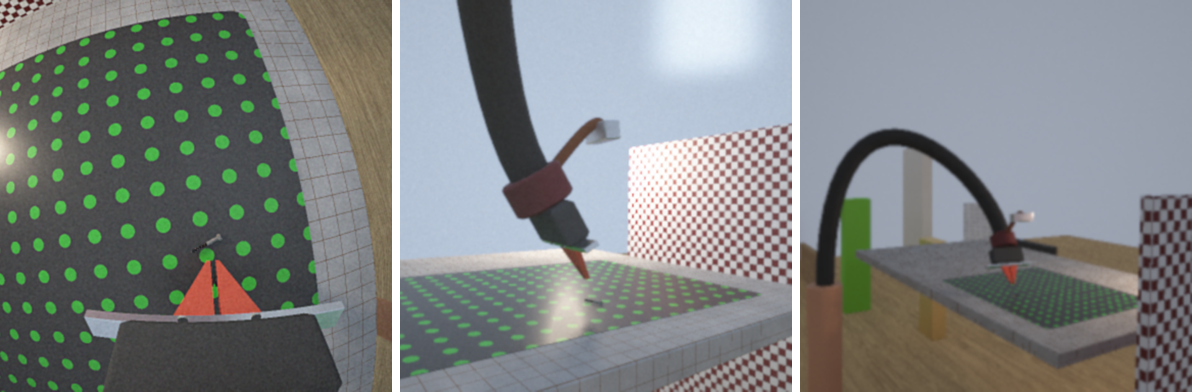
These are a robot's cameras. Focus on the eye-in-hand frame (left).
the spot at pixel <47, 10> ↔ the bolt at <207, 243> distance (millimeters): 352
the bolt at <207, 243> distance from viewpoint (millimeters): 190
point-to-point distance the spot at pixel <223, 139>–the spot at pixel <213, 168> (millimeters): 27
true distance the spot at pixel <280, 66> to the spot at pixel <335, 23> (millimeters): 1358
